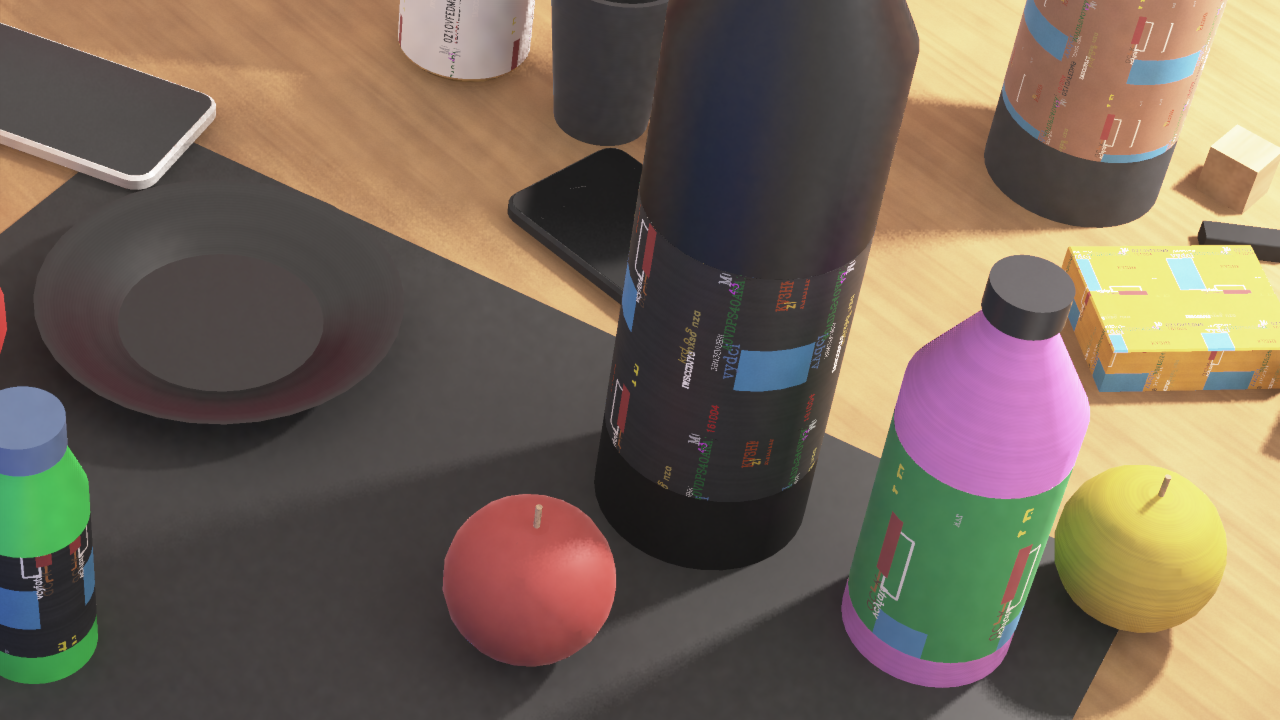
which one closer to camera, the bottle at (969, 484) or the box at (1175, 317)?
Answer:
The bottle.
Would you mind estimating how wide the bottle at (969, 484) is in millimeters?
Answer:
66 mm.
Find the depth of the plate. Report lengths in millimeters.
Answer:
993 mm.
